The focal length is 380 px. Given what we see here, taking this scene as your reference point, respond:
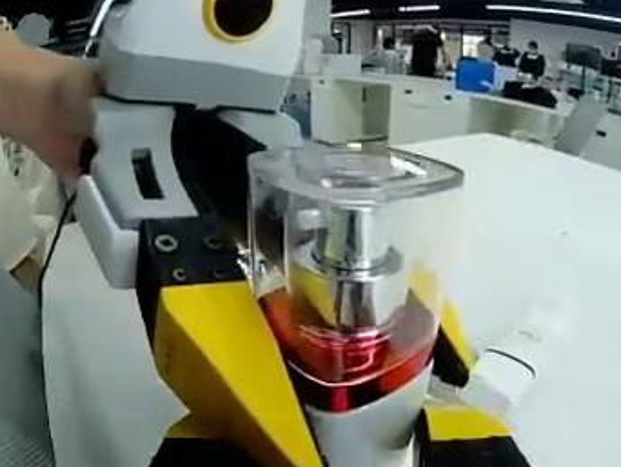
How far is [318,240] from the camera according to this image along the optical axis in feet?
0.234

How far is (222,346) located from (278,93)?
0.110m

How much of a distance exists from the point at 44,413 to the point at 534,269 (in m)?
0.494

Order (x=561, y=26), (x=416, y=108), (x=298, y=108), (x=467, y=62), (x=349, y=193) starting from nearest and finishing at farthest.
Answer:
1. (x=349, y=193)
2. (x=467, y=62)
3. (x=416, y=108)
4. (x=298, y=108)
5. (x=561, y=26)

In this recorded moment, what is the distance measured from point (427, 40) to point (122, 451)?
516.1cm

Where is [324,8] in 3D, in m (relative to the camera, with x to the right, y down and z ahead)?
(0.135, -3.117, 4.666)

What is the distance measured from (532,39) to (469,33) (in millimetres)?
1082

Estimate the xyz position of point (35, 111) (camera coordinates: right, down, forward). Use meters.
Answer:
(-0.140, -0.061, 0.150)

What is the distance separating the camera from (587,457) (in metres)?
0.165

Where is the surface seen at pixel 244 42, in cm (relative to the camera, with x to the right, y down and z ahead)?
(-2.5, -7.0, 12.7)

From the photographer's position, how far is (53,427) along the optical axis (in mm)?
204

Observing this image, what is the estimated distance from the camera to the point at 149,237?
9.1cm

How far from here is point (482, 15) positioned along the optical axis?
4950mm

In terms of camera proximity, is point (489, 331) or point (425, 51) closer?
point (489, 331)

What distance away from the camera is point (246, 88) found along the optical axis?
0.463ft

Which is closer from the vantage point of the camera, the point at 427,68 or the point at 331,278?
the point at 331,278

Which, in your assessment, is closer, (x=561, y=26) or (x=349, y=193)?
(x=349, y=193)

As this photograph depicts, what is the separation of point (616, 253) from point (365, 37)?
19.372 ft

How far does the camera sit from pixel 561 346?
0.861ft

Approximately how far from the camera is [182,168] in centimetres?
11.9

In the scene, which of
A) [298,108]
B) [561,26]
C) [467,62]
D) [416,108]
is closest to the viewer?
[467,62]

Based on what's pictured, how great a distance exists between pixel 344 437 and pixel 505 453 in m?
0.039

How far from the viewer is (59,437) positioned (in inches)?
7.80
